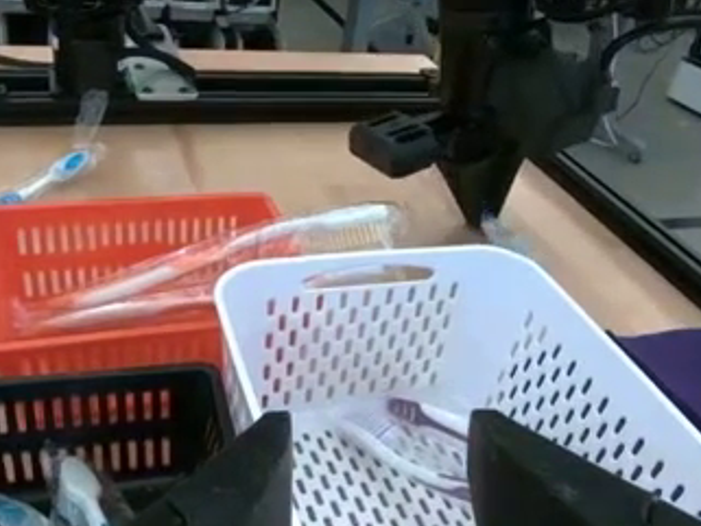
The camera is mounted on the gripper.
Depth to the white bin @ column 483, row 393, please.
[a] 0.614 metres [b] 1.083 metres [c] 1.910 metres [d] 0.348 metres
[d] 0.348 metres

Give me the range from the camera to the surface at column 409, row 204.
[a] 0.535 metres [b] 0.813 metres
[a] 0.535 metres

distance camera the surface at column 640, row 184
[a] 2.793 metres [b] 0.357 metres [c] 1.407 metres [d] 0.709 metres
[a] 2.793 metres

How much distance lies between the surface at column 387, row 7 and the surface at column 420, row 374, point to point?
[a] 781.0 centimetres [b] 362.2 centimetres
[b] 362.2 centimetres

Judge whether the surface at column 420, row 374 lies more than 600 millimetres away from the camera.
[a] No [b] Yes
[a] No

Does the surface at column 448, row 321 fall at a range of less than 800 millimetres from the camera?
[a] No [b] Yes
[b] Yes

